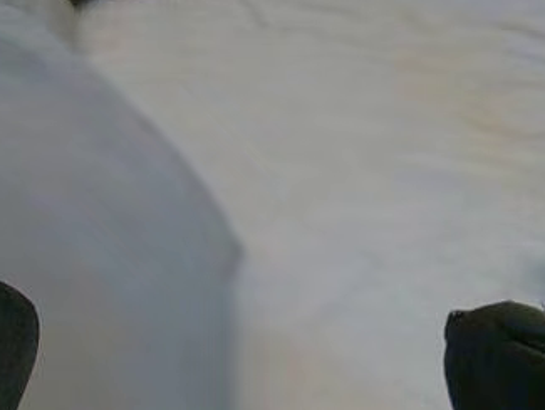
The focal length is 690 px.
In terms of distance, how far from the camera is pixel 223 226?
1.224 feet

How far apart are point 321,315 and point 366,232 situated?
0.319 feet

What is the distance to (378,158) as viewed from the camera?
0.597 metres

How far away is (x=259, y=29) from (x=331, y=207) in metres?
0.434

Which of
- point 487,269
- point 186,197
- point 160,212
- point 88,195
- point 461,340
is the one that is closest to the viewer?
point 461,340

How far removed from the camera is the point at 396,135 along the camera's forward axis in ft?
2.075

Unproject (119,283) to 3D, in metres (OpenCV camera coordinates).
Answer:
(-0.050, 0.026, 0.221)

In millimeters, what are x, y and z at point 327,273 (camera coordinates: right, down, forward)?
(36, 46, 462)

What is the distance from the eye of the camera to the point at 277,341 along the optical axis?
406 mm

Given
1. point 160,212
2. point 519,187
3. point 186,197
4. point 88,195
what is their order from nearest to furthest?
point 88,195 → point 160,212 → point 186,197 → point 519,187

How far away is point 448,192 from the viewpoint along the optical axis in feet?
1.798

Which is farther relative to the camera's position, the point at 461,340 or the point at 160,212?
the point at 160,212

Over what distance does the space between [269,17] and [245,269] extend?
0.544 m

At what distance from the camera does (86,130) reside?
275 mm

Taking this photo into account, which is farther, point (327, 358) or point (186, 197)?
point (327, 358)

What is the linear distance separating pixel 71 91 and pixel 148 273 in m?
0.097

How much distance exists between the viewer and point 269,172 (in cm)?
58.5

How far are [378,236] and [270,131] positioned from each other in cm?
19.4

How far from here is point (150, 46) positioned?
0.872m

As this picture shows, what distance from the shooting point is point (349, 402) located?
1.198ft

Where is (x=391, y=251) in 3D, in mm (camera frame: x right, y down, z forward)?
(81, 33, 484)

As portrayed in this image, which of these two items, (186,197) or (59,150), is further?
(186,197)

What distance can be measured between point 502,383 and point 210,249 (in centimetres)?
24.1
